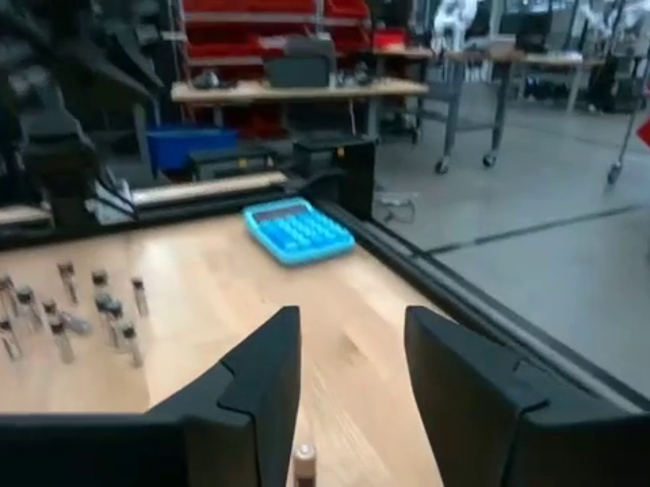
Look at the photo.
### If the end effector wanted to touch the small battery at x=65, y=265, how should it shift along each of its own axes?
Move the gripper 27.2 centimeters left, 12.6 centimeters down and 32.8 centimeters forward.

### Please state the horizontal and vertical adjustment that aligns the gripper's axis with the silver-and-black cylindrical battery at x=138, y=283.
You'd move 18.7 centimeters left and 13.6 centimeters down.

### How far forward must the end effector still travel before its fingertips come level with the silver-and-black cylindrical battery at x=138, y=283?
30.5 centimeters or so.

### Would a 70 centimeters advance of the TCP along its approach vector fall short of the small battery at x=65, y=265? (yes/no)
No

